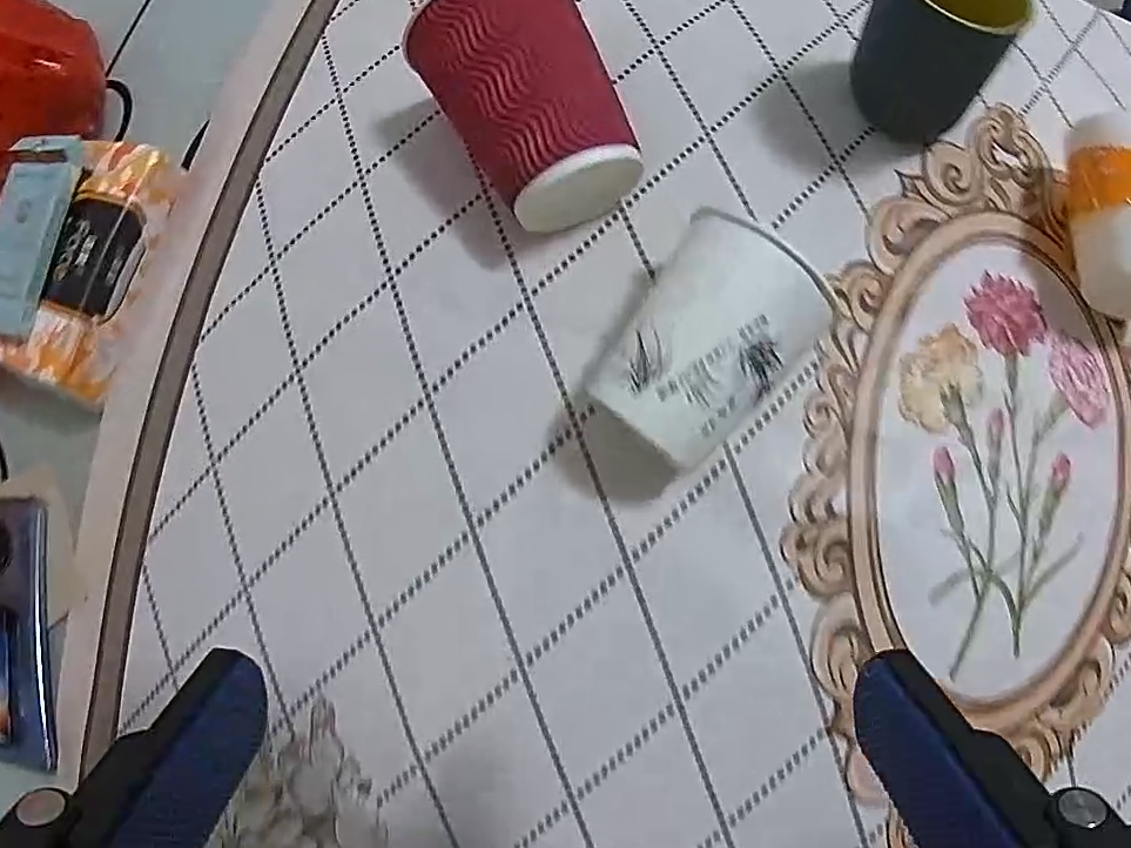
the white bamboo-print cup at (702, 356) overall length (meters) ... 0.09
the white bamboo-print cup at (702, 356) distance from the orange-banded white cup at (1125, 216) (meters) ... 0.23
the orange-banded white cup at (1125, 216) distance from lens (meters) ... 0.25
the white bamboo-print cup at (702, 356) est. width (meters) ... 0.06
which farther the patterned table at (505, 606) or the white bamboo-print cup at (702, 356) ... patterned table
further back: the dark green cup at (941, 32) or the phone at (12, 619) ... phone
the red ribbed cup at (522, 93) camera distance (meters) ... 0.28
